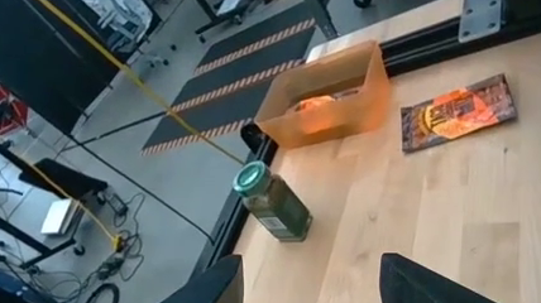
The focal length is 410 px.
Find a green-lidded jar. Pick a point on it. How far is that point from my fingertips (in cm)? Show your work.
Where the fingertips would meet: pixel (306, 276), depth ≈ 11.0 cm
Green-lidded jar: pixel (272, 202), depth ≈ 46.7 cm
Ahead = object depth - fingertip depth = 46.7 - 11.0 = 35.7 cm
Right of the fingertips ≈ -0.6 cm
Down from the fingertips ≈ -2.1 cm
Straight-line distance = √(ahead² + right² + down²) = √(35.7² + (-0.6)² + (-2.1)²) = 35.8 cm
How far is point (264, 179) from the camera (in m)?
0.46
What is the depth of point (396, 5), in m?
2.48
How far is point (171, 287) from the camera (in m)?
2.06
